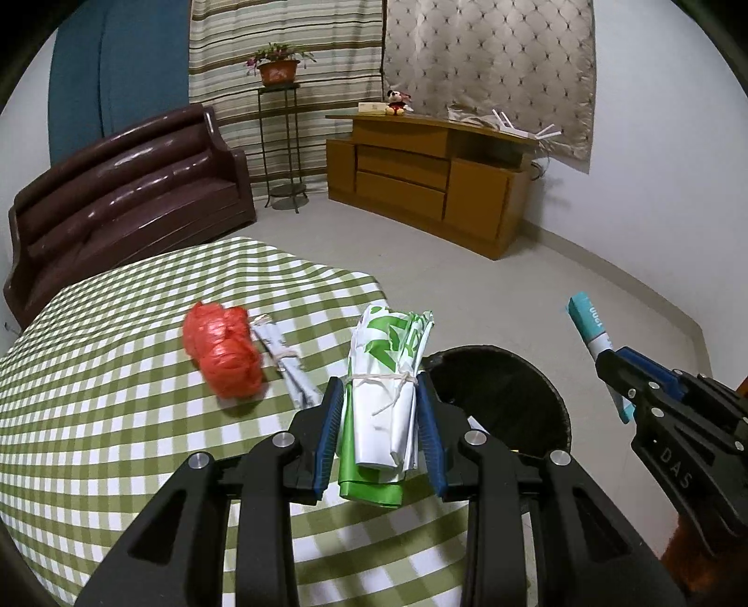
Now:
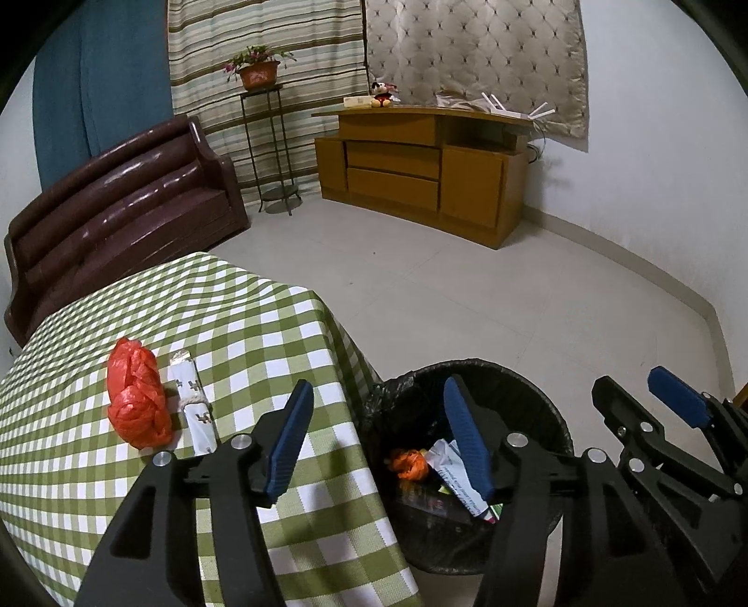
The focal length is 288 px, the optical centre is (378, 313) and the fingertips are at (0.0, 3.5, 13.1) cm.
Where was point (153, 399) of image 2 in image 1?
[252, 352]
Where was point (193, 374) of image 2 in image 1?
[280, 335]
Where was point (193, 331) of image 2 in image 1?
[265, 301]
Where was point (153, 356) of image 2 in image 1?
[246, 316]
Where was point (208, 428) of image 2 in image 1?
[305, 378]
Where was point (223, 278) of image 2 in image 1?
[276, 261]
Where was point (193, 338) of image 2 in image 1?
[268, 307]
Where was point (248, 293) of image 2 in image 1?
[308, 275]
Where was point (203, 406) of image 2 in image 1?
[297, 360]
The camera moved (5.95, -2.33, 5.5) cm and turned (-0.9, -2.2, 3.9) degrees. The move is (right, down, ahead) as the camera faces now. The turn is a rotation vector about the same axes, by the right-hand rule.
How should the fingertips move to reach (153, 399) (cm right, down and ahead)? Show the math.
Match in image 1: (252, 352)
Lens distortion: too large to triangulate
Depth by eye: about 12.7 cm
Right of the camera: about -13.5 cm
Down from the camera: about 5.2 cm
Offset = (right, down, depth) - fingertips = (-13.5, 5.2, 12.7) - (0.0, 3.5, 13.1) = (-13.5, 1.7, -0.4) cm
If I closed now, would that point be between the fingertips? no
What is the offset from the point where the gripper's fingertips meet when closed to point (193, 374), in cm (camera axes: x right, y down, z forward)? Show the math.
Match in image 1: (280, 335)
Lens distortion: too large to triangulate
Depth by eye: about 16.2 cm
Right of the camera: about -12.5 cm
Down from the camera: about 4.1 cm
Offset = (right, down, depth) - fingertips = (-12.5, 4.1, 16.2) - (0.0, 3.5, 13.1) = (-12.5, 0.6, 3.1) cm
If I closed now, would that point be between the fingertips? no
